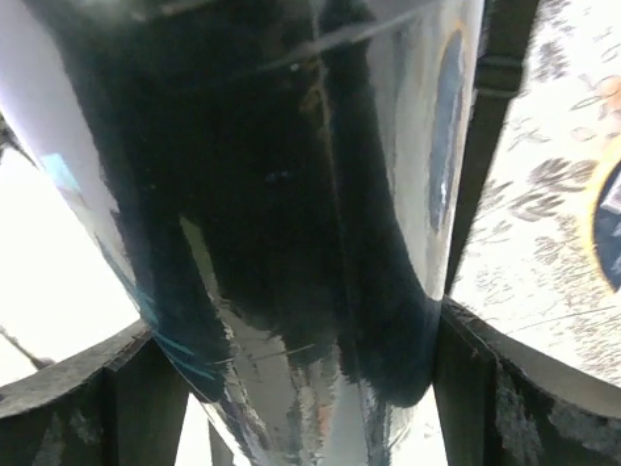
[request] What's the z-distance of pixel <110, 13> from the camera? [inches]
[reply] Approximately 2.1 inches.
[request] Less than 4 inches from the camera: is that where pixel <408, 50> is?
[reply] yep
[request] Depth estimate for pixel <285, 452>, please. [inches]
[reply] Estimated at 4.4 inches.
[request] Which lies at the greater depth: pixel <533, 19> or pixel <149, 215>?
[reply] Pixel <533, 19> is further away.
